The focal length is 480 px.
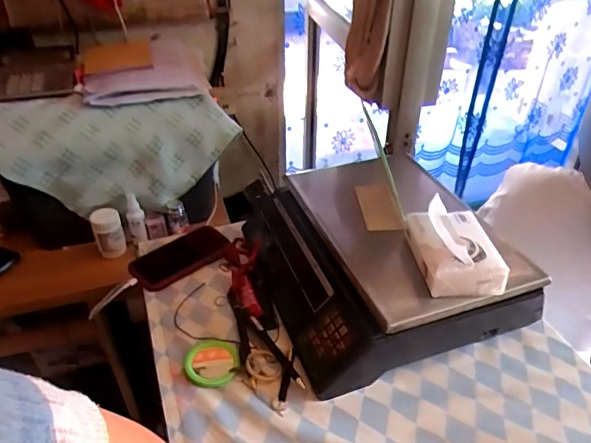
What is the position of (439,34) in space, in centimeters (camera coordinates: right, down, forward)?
(25.0, -32.5, 82.4)

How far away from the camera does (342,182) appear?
0.788 m

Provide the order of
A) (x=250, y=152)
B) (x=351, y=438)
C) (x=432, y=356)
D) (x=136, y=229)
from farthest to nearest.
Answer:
(x=250, y=152), (x=136, y=229), (x=432, y=356), (x=351, y=438)

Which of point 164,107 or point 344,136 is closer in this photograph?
point 164,107

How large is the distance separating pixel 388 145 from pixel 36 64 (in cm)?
87.2

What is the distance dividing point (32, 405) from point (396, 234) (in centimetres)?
49.8

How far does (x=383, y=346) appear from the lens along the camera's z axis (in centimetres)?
54.8

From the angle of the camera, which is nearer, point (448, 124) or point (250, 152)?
point (250, 152)

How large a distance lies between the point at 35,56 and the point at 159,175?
0.537 meters

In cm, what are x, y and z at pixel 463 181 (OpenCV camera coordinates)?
(81.6, -19.4, 230.3)

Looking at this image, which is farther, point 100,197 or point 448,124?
point 448,124

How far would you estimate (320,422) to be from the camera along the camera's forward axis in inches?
21.25

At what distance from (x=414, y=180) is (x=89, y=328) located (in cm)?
79.0

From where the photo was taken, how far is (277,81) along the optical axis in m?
1.525

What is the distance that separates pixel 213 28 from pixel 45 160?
737mm

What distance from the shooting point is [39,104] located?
3.199ft

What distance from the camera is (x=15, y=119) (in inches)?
35.68

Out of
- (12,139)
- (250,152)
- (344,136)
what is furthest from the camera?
(344,136)

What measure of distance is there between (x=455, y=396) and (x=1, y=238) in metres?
0.978

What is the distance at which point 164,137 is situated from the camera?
96.3 centimetres

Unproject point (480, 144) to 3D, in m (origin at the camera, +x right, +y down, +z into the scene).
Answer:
(0.849, -0.352, 2.180)

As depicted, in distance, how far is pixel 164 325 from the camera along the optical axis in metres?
0.670

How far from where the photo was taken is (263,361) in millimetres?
608
